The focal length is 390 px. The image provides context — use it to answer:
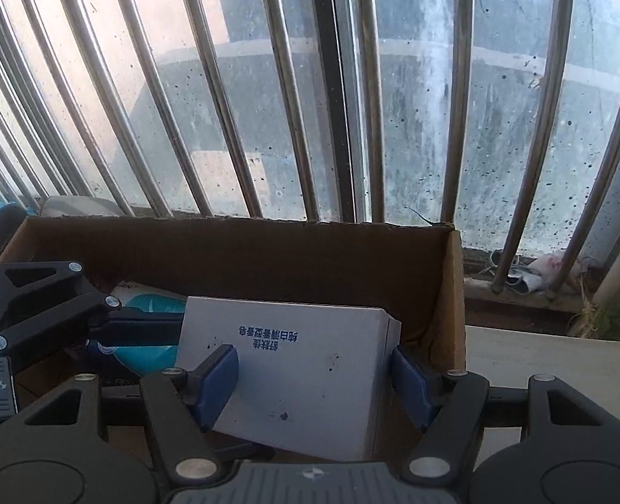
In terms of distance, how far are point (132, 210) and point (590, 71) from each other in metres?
0.958

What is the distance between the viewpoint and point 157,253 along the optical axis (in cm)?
25.4

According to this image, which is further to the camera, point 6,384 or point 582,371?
point 582,371

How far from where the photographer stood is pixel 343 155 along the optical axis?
69.9 centimetres

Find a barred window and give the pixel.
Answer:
(316, 53)

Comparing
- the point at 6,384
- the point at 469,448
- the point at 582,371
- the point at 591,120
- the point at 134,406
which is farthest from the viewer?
the point at 591,120

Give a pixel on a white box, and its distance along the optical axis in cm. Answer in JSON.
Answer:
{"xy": [306, 374], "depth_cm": 12.9}

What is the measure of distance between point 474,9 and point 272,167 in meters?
0.453

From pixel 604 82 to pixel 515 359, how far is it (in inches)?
18.59

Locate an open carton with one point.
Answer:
(449, 299)

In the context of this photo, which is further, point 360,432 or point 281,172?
point 281,172

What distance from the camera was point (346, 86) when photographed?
0.601m

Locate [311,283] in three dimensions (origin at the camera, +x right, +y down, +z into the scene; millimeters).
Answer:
(1, 19, 236)

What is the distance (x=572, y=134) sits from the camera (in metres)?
0.518

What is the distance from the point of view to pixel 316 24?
52.3cm

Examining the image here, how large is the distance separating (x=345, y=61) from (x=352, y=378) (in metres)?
0.552

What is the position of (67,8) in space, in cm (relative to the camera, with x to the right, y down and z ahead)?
(-41.2, -41.2, 49.4)

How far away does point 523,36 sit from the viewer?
1.438 ft

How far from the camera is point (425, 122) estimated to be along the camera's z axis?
62.6cm

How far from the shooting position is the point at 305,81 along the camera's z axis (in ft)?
1.955
